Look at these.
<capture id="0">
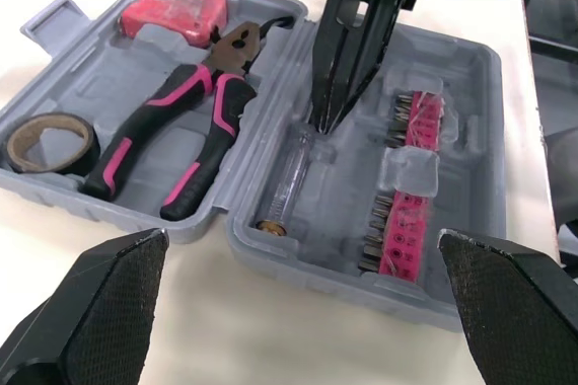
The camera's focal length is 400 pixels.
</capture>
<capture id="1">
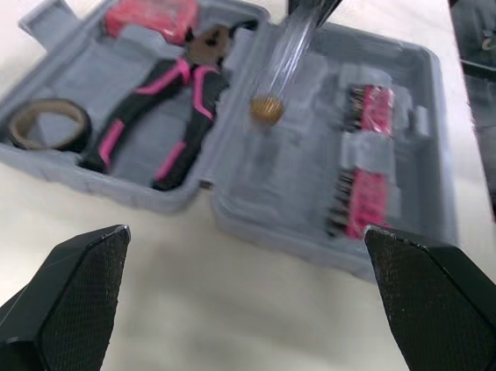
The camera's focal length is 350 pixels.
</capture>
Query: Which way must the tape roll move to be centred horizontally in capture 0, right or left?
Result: right
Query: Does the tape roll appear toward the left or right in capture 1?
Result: left
